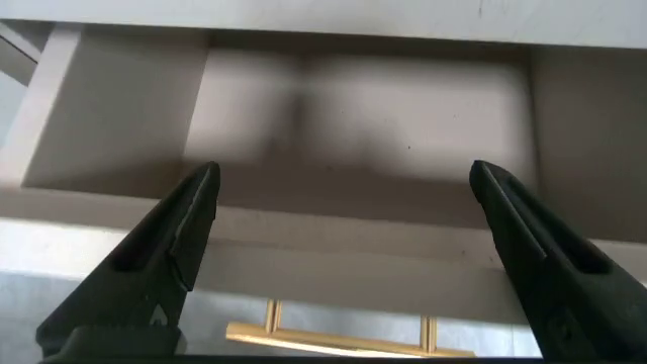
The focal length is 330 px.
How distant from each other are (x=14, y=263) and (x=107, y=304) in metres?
0.09

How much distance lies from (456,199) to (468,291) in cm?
17.2

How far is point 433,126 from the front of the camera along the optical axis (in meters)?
0.29

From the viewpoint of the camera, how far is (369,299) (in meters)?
0.12

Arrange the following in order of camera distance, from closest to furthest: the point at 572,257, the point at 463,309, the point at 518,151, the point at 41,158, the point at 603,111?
1. the point at 572,257
2. the point at 463,309
3. the point at 41,158
4. the point at 603,111
5. the point at 518,151

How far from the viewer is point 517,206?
0.10 m

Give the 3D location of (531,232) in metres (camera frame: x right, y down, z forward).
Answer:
(0.057, 0.014, 0.089)

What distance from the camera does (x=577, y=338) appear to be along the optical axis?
7.1 centimetres

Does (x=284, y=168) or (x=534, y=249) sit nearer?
(x=534, y=249)

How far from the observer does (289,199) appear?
27.3 centimetres

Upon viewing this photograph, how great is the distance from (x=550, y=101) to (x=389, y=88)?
0.13 m

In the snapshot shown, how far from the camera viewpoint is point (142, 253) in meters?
0.08

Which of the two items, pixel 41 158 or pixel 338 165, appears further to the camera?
pixel 338 165

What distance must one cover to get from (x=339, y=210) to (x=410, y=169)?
0.232 feet

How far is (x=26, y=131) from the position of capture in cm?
14.5

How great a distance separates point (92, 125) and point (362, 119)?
0.20 meters

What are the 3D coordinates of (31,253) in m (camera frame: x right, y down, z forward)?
(-0.104, 0.026, 0.117)

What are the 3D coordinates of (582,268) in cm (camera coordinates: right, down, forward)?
(6.2, 2.1, 7.8)

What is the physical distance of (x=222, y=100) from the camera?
0.30 meters

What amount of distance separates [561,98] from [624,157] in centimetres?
8.0

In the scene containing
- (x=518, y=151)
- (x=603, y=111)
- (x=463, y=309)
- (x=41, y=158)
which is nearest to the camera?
(x=463, y=309)

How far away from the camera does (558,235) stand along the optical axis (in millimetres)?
85
